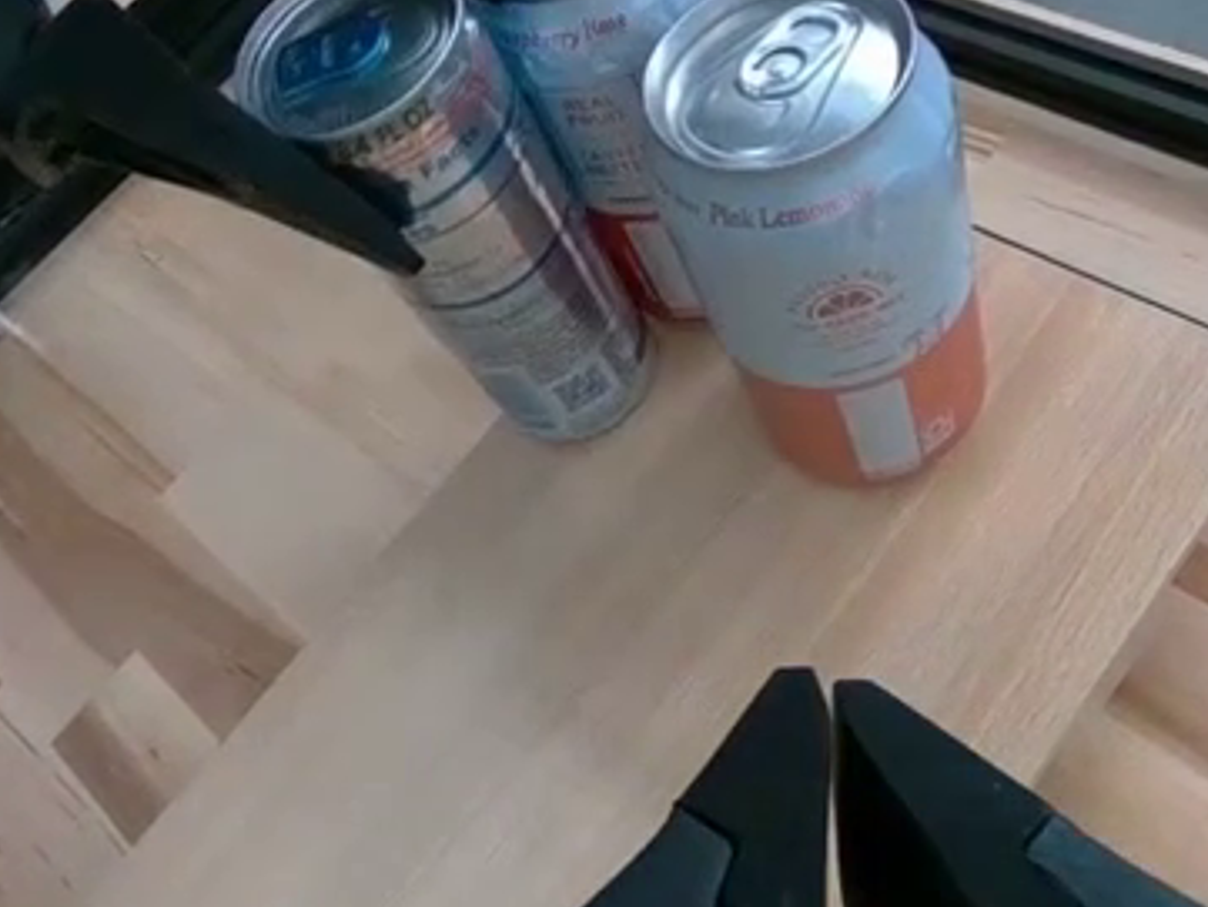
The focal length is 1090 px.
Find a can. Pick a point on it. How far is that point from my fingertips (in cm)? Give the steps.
Where the fingertips would meet: at (854, 714), depth ≈ 10.9 cm
Can: at (804, 125), depth ≈ 20.0 cm
Ahead = object depth - fingertip depth = 20.0 - 10.9 = 9.1 cm
Right of the fingertips ≈ 0.0 cm
Down from the fingertips ≈ -9.3 cm
Distance = √(ahead² + right² + down²) = √(9.1² + 0.0² + (-9.3)²) = 13.0 cm
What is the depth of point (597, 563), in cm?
31.5
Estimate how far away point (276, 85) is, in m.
0.225
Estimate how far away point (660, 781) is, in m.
0.282
